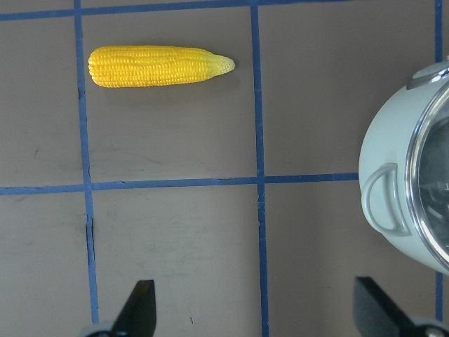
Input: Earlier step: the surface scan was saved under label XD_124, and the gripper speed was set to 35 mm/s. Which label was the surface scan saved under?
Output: XD_124
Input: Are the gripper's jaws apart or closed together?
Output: The gripper's jaws are apart.
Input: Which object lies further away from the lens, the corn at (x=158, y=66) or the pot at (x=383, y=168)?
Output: The corn.
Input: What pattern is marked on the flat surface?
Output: a grid of blue lines
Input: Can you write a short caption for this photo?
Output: An ear of yellow corn lies near a white pot.
